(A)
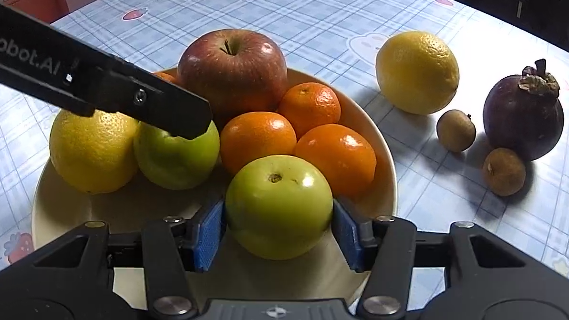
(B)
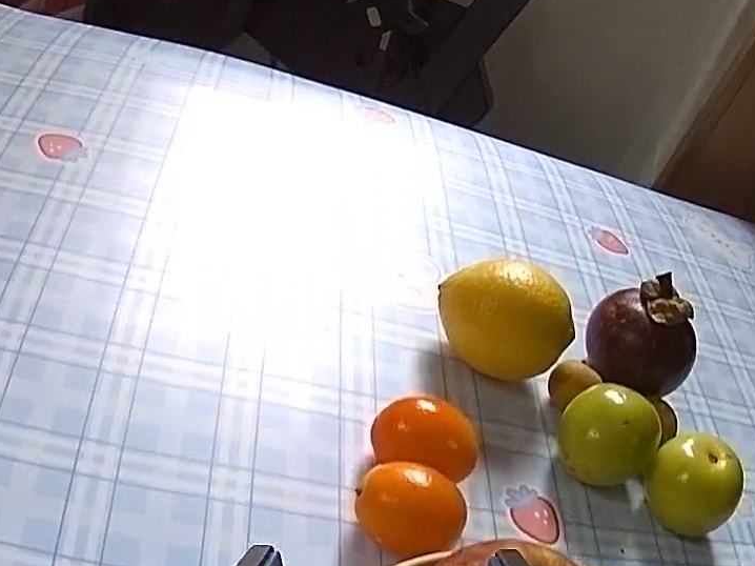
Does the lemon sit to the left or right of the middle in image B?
right

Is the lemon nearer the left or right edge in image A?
right

